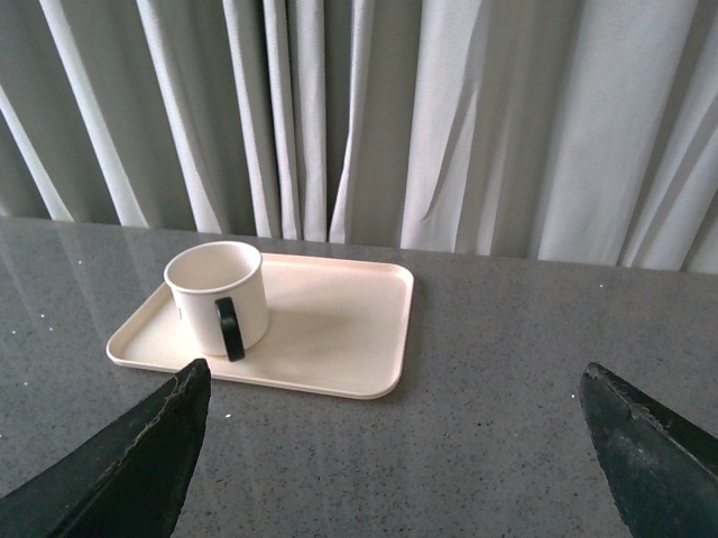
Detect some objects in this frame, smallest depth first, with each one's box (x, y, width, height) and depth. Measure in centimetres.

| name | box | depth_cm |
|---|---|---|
| white mug | [164, 241, 105, 120] | 48.9 |
| cream tray | [107, 253, 307, 146] | 49.5 |
| grey curtain | [0, 0, 718, 272] | 49.9 |

